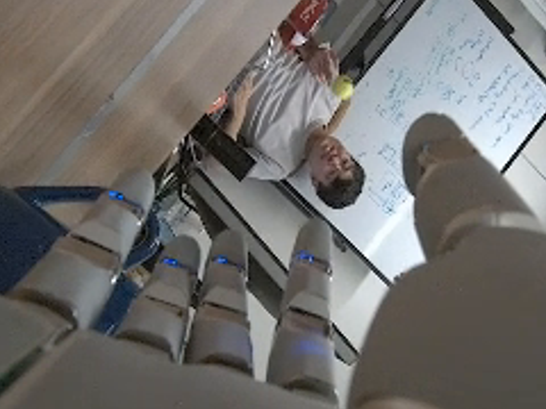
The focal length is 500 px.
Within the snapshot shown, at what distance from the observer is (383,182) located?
7.419 ft

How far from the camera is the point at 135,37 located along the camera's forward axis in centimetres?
33.1

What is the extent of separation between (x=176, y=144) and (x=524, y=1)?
2.44 m

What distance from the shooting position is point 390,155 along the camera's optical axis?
2280 millimetres

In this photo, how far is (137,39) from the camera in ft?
1.10

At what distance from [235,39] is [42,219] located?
0.30m

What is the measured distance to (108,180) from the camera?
19.02 inches

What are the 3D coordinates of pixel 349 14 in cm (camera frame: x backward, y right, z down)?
(-246.2, 38.0, -83.1)

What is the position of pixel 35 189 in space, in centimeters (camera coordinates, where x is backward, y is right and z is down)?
(-29.7, -12.9, -0.6)

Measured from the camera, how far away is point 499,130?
2.35 metres

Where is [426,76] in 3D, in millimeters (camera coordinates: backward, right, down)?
(-2330, 726, -546)

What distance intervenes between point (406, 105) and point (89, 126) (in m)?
2.11

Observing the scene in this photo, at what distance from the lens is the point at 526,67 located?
7.869ft

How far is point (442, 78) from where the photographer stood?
233.8 cm

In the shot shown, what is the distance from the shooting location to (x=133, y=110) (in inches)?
16.45
